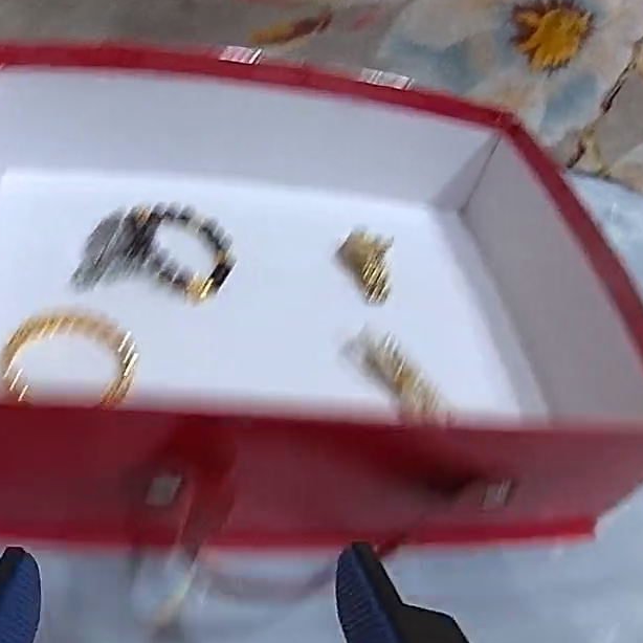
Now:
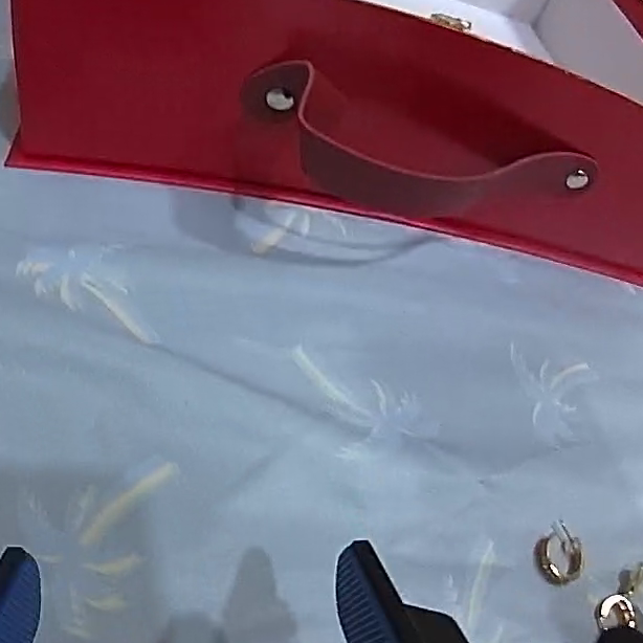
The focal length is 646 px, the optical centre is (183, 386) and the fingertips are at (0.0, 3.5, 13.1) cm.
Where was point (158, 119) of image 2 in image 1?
[43, 501]
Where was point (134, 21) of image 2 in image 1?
out of view
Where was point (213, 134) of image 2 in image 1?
[102, 501]
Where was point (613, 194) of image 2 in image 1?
[537, 486]
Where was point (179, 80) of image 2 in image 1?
[57, 475]
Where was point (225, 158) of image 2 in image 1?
[118, 522]
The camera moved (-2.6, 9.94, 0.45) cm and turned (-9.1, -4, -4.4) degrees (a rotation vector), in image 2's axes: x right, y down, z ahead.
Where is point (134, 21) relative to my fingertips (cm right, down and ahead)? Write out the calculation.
Match in image 1: out of view, so can't triangulate
Estimated depth ≈ 18.6 cm
Right of the camera ≈ -1.6 cm
Down from the camera ≈ -11.9 cm
From the fingertips = (right, down, depth) - fingertips = (-1.6, -11.9, 18.6) - (0.0, 3.5, 13.1) = (-1.6, -15.4, 5.5) cm
If I closed now, would that point be between the fingertips? no
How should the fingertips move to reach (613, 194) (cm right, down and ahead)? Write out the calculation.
Match in image 1: (537, 486)
Lens distortion: too large to triangulate
Estimated depth ≈ 22.5 cm
Right of the camera ≈ 18.5 cm
Down from the camera ≈ -8.3 cm
From the fingertips = (right, down, depth) - fingertips = (18.5, -8.3, 22.5) - (0.0, 3.5, 13.1) = (18.5, -11.8, 9.4) cm
If I closed now, would that point be between the fingertips? no
